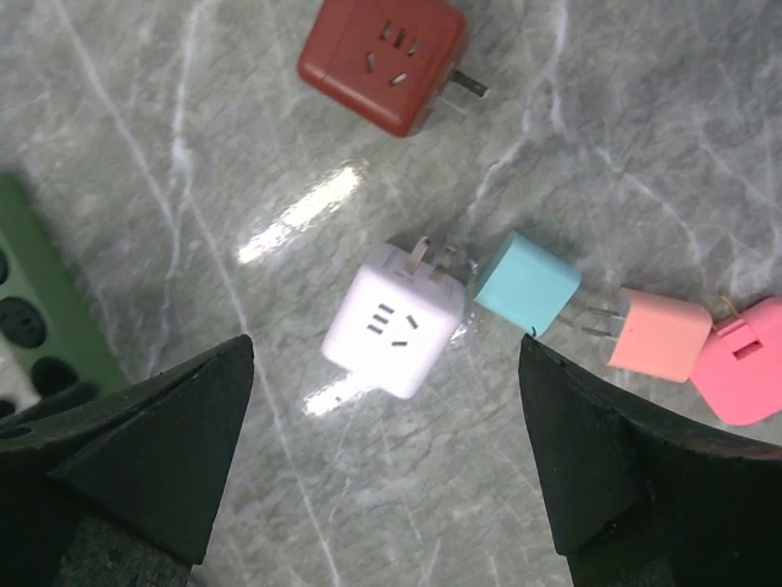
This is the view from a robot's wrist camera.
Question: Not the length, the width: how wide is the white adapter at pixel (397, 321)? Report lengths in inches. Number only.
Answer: 2.2

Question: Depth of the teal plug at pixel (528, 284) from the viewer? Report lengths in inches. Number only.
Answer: 9.9

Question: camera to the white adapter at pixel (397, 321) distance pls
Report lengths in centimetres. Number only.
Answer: 23.8

